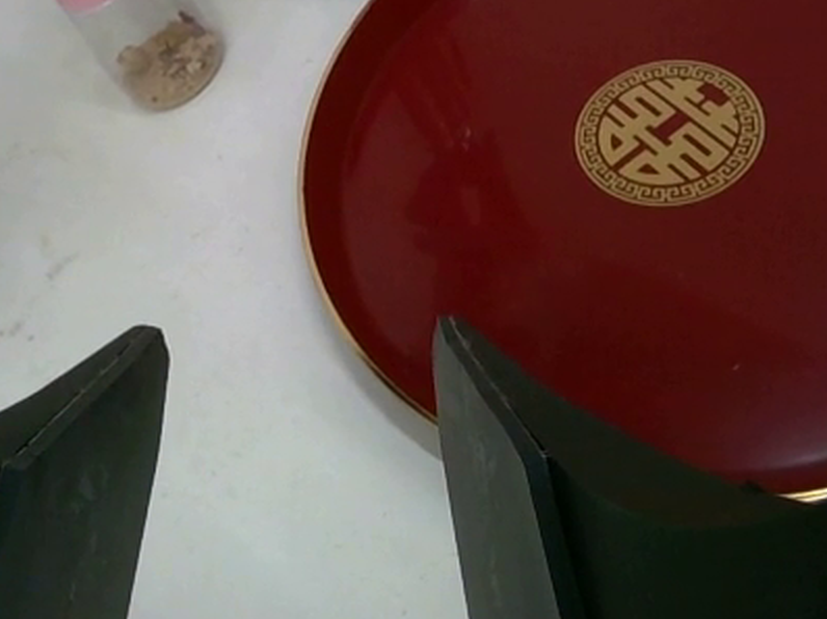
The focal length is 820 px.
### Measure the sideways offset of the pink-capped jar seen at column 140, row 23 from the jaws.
8.8 cm left

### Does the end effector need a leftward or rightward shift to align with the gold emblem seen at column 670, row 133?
right

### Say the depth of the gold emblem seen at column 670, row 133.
32.2 cm

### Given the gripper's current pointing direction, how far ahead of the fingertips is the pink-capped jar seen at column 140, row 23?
27.0 cm

